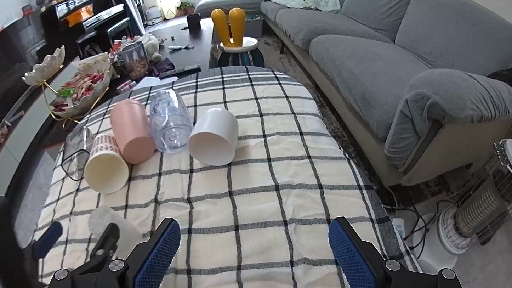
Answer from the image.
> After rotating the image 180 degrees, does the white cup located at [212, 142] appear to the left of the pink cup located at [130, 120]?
Yes.
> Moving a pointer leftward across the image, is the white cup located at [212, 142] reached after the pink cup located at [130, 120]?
No.
